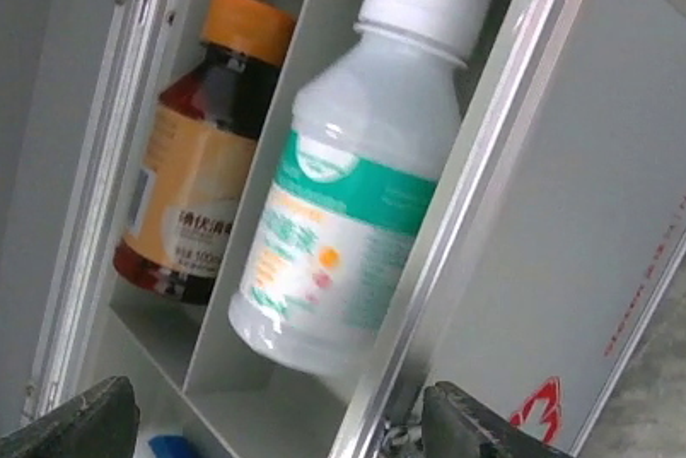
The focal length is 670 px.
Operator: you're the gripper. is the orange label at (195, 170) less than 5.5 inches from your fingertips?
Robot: Yep
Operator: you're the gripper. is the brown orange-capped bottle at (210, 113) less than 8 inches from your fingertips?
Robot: Yep
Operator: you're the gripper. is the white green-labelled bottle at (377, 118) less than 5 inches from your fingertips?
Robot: Yep
